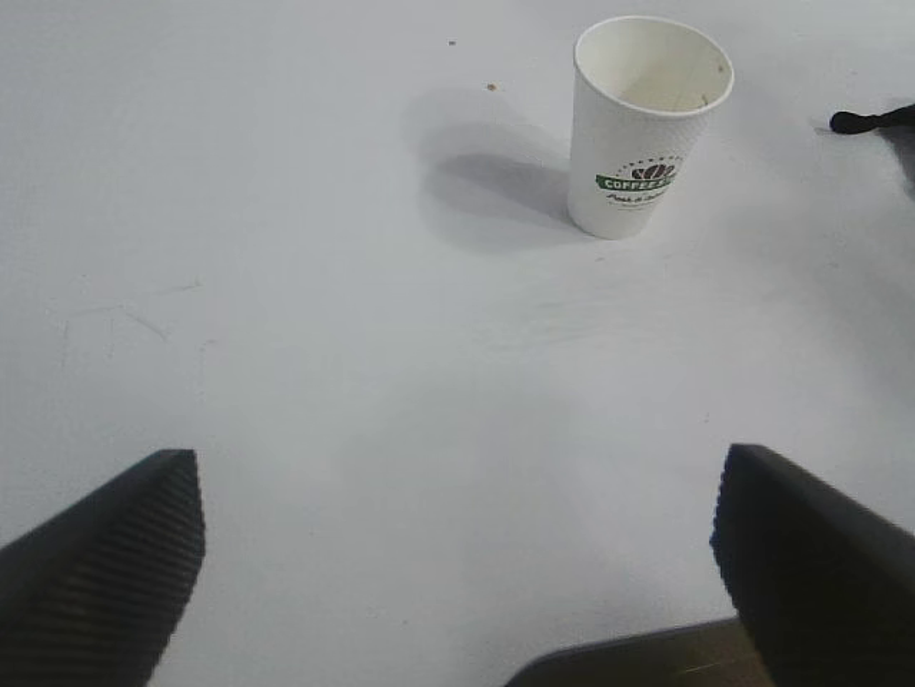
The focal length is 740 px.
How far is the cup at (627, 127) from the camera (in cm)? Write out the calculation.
Real span ≈ 7.1 cm
Edges: (574, 125), (703, 131)
Apparent span = √((703 - 574)² + (131 - 125)²) = 129 px
Distance from the camera = focal length · real span / apparent span = 740 · 7.1 / 129 = 40.7 cm
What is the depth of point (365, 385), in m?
0.407
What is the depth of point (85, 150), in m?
0.494
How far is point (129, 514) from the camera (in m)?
0.098
